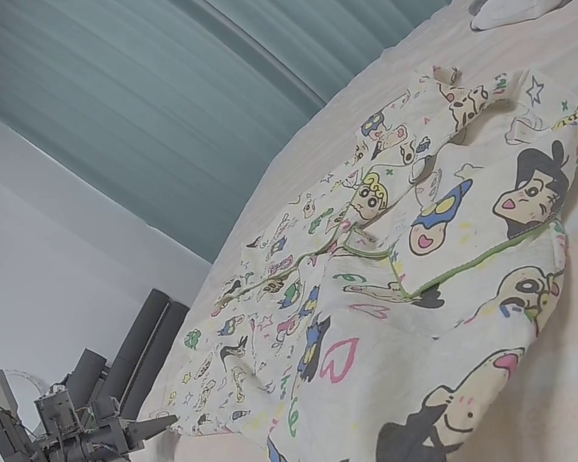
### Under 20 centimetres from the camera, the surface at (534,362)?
Yep

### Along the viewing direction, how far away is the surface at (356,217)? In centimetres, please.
The range from the camera to the surface at (356,217) is 31.2 centimetres.

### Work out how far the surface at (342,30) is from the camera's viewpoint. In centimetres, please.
Seen from the camera, the surface at (342,30) lies at a depth of 142.1 centimetres.

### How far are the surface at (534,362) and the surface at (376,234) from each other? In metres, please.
The distance from the surface at (534,362) to the surface at (376,234) is 0.194 metres.

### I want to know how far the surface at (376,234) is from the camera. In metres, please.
Seen from the camera, the surface at (376,234) lies at a depth of 0.284 metres.

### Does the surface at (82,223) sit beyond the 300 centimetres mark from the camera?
Nope

